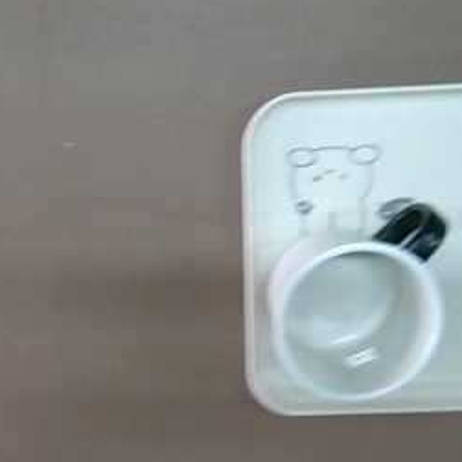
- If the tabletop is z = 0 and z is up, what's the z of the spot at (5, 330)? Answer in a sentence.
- Measured up from the tabletop, the spot at (5, 330) is at 0.0 inches.
